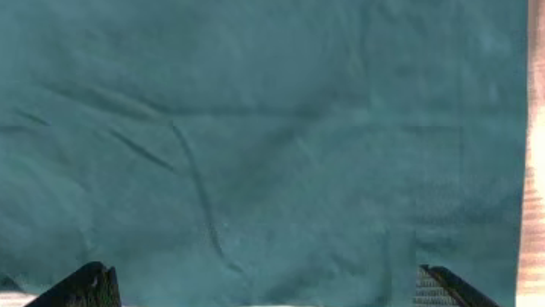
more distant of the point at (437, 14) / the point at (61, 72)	The point at (61, 72)
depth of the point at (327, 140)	0.256 m
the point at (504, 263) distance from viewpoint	0.250 m
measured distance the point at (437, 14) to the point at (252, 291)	0.206 m
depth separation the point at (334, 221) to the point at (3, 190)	0.103 m
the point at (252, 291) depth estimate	0.326 m
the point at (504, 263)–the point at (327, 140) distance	0.106 m
